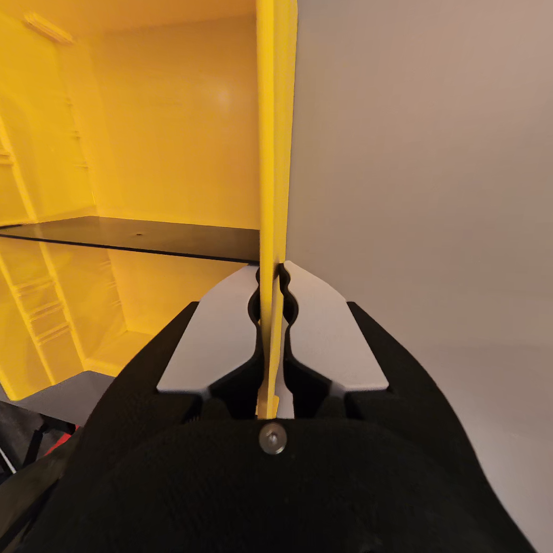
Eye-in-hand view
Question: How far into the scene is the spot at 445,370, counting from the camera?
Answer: 19.6 cm.

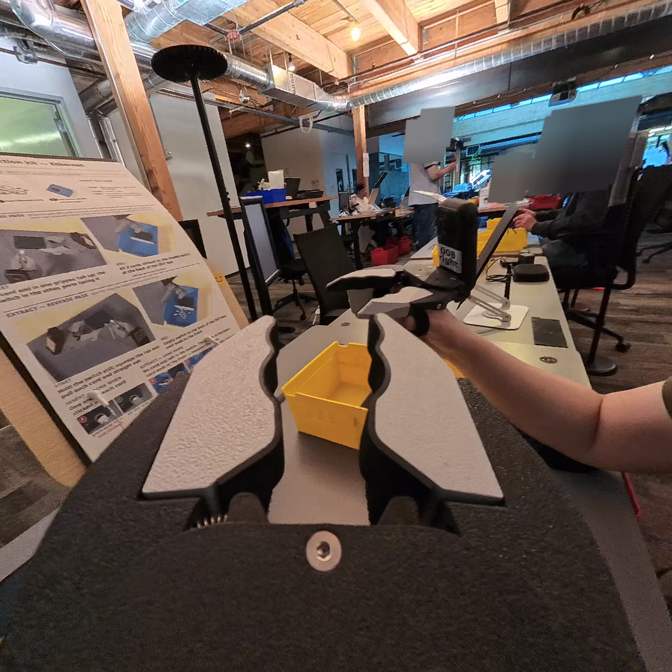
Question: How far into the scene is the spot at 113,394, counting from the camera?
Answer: 37.6 cm.

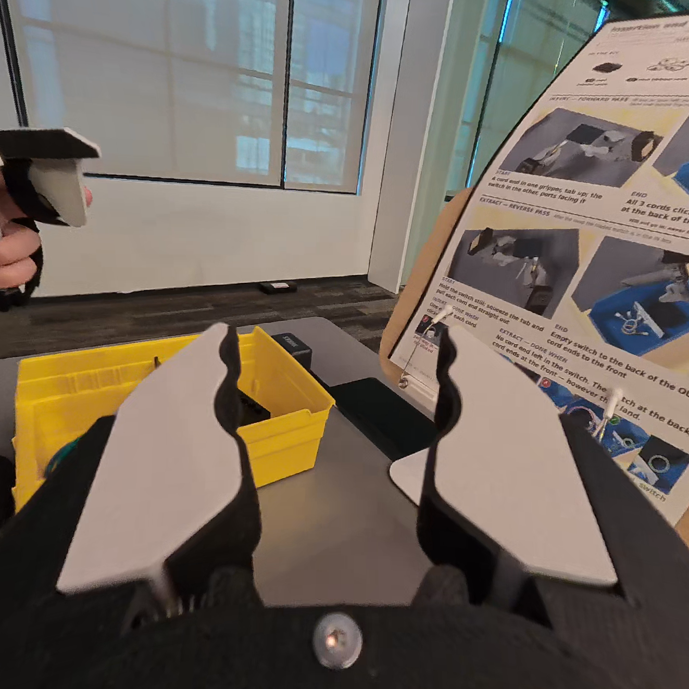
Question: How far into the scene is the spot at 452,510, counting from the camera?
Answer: 7.0 cm.

